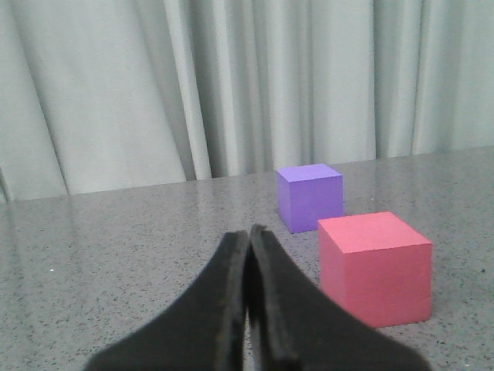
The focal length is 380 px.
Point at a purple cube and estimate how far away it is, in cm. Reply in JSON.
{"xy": [309, 188], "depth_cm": 41.0}
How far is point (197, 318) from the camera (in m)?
0.070
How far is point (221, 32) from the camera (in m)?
0.615
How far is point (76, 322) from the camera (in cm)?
29.6
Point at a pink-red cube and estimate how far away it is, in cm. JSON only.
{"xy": [376, 264], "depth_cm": 24.8}
